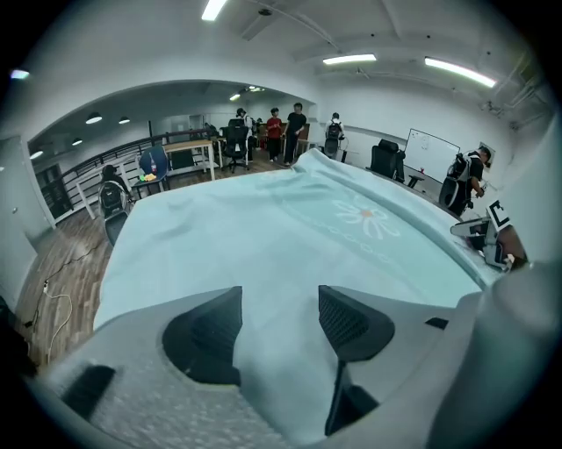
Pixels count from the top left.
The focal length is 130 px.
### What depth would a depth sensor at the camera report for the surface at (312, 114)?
146.0 inches

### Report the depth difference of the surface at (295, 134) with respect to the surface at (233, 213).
112.8 inches

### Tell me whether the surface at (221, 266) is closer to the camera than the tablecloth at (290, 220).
yes

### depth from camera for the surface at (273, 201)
11.1 inches

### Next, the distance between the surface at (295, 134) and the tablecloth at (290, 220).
145.7 inches

